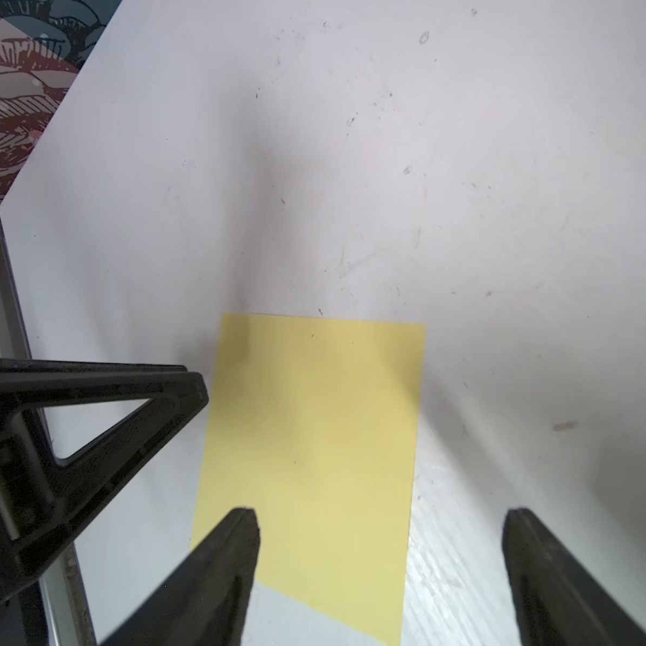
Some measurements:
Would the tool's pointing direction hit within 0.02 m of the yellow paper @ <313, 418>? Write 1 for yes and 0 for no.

0

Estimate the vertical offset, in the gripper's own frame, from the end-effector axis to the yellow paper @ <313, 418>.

0.025 m down.

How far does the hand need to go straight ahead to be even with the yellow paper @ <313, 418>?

0.069 m forward.

